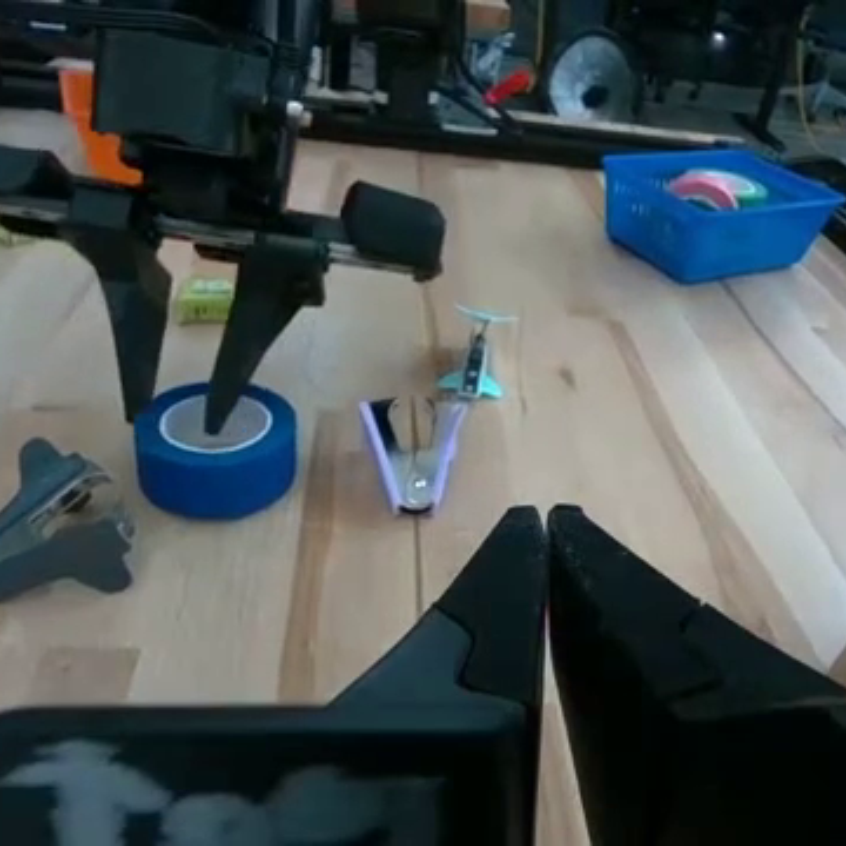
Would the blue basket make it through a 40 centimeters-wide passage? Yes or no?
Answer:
yes
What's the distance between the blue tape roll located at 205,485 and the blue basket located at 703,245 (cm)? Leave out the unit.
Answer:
36.8
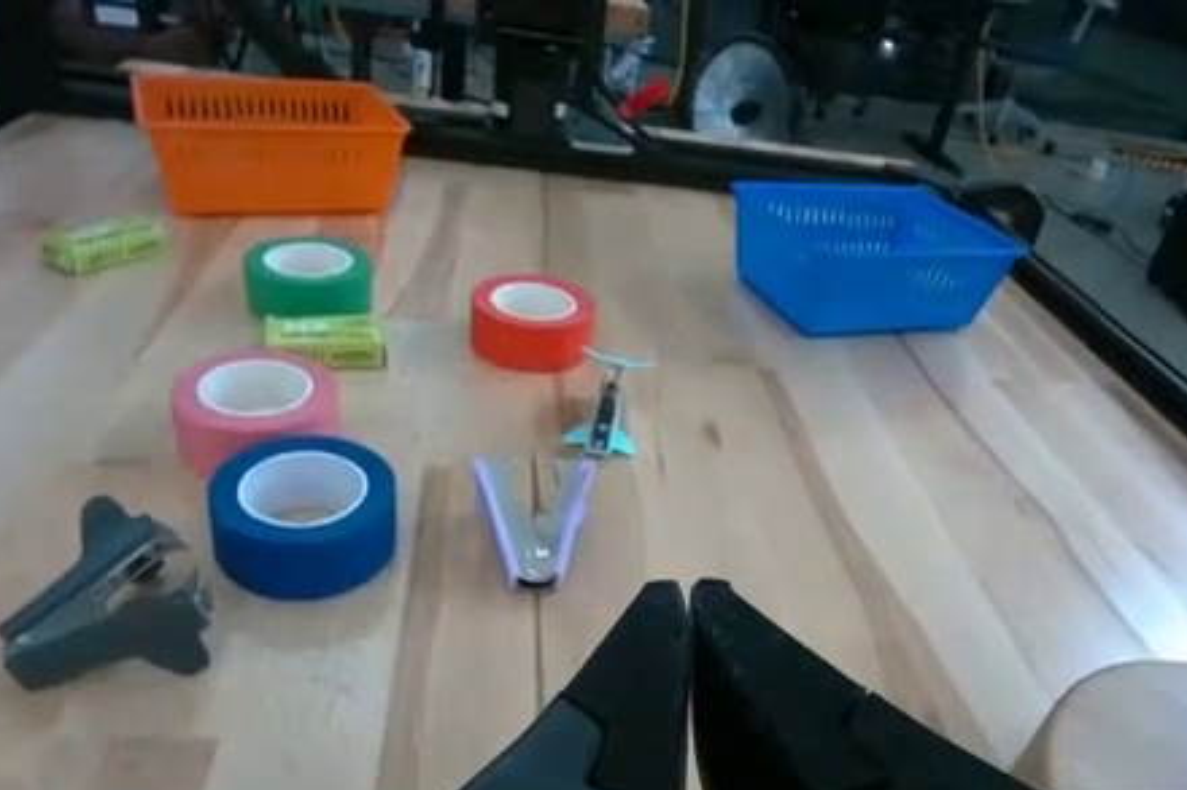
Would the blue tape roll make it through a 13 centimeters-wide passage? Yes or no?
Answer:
yes
